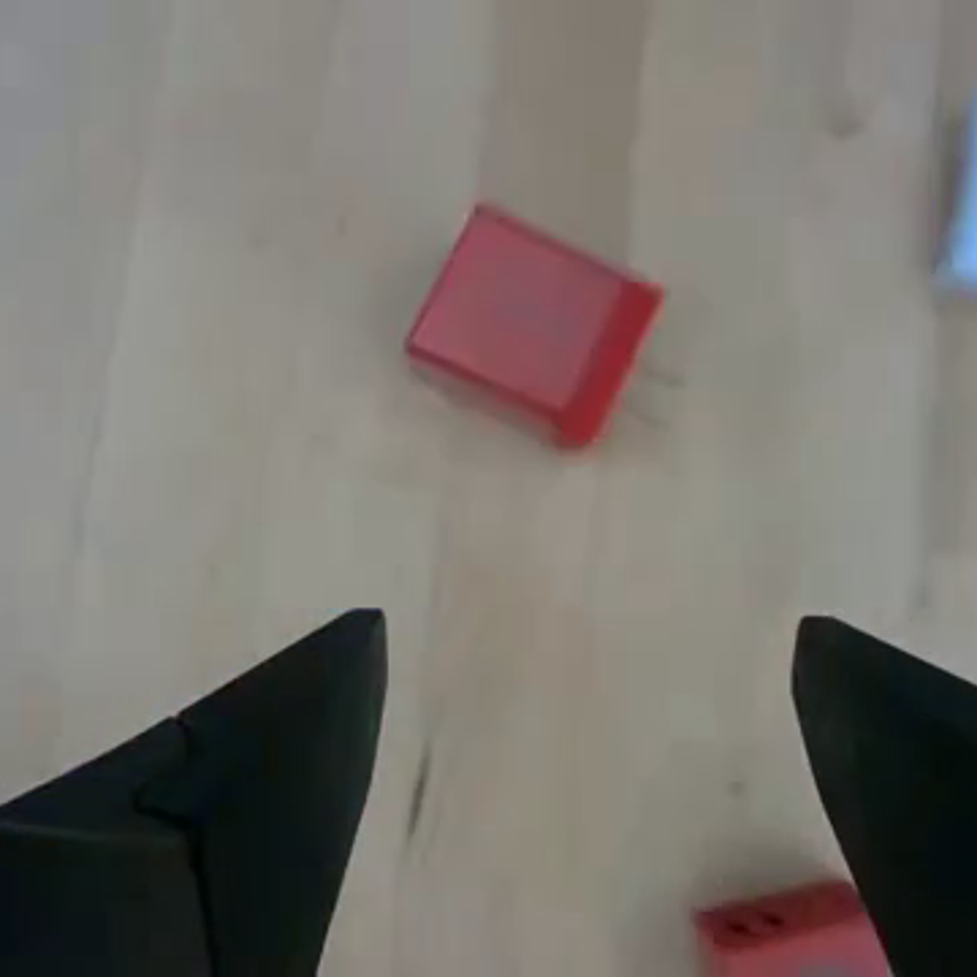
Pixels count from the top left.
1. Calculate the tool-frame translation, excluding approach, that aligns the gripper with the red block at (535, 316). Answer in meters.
Shift 0.002 meters to the left and 0.022 meters up.
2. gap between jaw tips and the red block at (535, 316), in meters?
About 0.137 meters straight-line.
